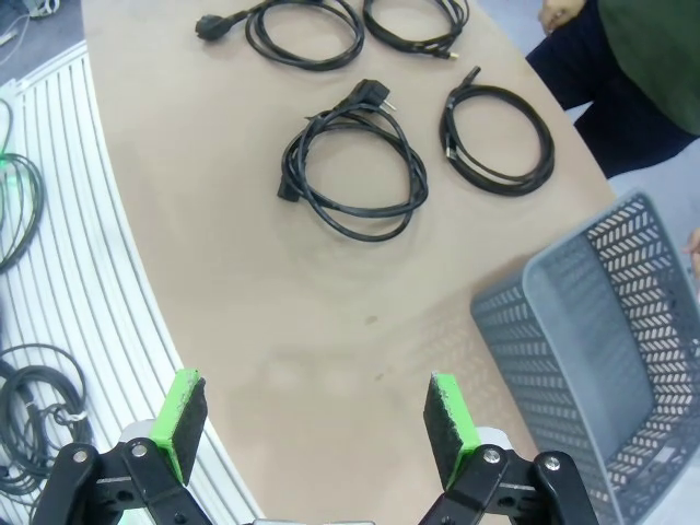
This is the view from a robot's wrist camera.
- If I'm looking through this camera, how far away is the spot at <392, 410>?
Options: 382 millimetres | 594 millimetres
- 382 millimetres
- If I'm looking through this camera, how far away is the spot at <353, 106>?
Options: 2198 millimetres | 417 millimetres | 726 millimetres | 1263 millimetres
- 417 millimetres
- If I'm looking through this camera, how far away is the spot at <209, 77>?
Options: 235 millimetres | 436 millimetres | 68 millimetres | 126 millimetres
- 436 millimetres
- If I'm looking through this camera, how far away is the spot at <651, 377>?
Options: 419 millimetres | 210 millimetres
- 419 millimetres
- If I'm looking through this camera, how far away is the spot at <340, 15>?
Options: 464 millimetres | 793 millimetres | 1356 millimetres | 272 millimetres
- 464 millimetres
